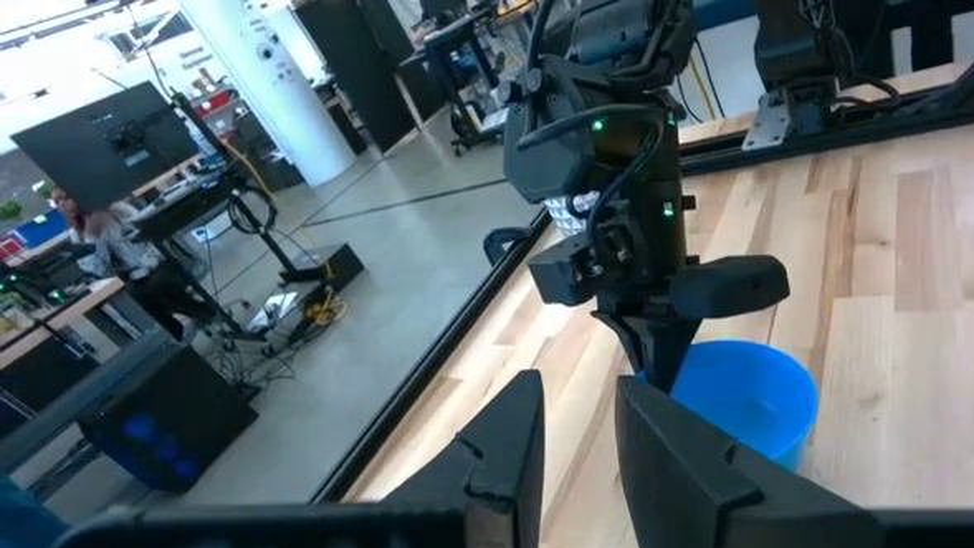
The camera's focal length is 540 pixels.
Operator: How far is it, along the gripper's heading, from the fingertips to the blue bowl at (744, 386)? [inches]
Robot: 9 inches or so.
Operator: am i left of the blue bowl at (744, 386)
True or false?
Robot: True.
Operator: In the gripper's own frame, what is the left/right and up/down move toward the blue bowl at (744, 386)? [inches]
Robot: Move the gripper 5 inches to the right and 5 inches down.
